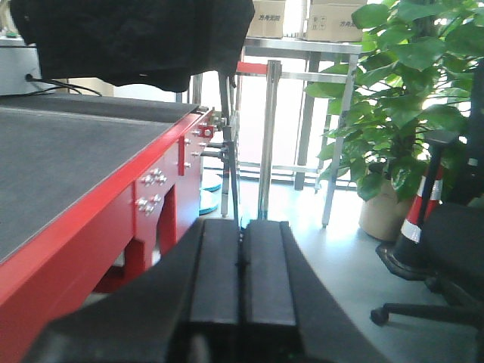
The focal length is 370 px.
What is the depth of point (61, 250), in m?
0.33
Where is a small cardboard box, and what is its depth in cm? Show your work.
Position in the image: (330, 23)
Edge pixels: (308, 21), (353, 22)
Apparent size = sqrt((353 - 308)**2 + (22 - 21)**2) = 45 px
Real size ~ 20.2 cm
Distance = focal length * real size / apparent size = 370 * 20.2 / 45 = 166.1 cm
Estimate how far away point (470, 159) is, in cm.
130.9
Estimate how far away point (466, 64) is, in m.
1.49
